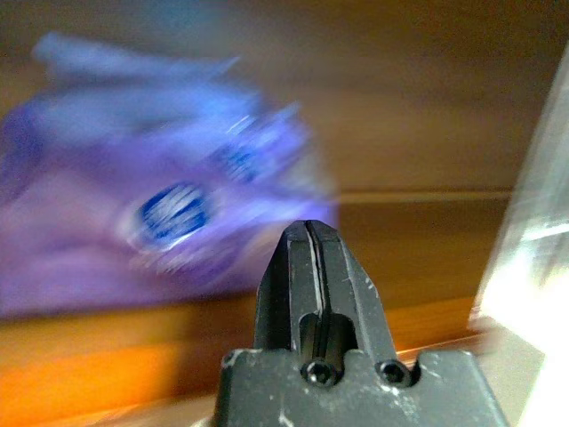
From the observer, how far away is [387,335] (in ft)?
0.22

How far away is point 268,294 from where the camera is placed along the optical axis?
7.6 cm

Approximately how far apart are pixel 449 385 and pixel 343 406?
0.02 m

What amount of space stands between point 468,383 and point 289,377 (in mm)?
31

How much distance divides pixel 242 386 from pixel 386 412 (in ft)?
0.08

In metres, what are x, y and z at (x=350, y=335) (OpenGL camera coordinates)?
(0.013, -0.024, -0.067)

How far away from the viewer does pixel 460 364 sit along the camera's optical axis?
6.2 centimetres

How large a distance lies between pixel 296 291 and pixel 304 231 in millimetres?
23

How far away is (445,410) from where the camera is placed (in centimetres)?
5.5

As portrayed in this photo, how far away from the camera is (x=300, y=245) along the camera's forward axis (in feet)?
0.28

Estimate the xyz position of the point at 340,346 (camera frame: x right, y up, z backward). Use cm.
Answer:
(1.2, -2.7, -7.1)

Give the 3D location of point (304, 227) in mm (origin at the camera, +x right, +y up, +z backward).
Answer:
(6, -4, -94)

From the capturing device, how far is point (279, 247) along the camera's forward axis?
0.285 ft

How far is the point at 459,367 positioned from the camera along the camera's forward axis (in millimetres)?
62

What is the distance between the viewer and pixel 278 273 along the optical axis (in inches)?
3.11

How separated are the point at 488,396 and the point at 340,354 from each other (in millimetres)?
27

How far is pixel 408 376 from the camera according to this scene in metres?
0.06
